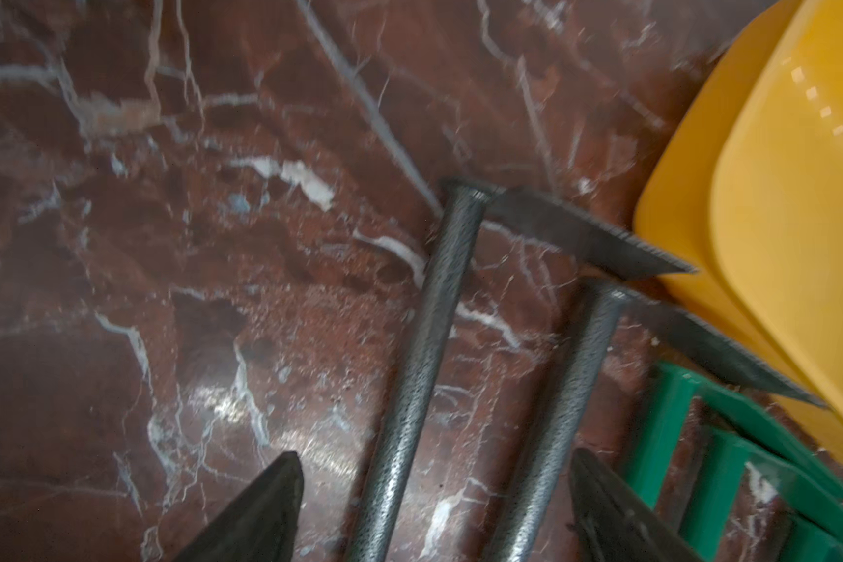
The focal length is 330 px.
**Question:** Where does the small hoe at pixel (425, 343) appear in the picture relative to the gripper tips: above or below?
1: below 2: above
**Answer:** 2

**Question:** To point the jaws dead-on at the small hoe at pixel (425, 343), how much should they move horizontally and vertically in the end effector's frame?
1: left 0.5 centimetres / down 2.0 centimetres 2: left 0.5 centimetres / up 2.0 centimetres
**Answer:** 1

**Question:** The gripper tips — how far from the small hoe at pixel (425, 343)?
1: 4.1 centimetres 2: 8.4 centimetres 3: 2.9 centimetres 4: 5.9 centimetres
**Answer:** 2

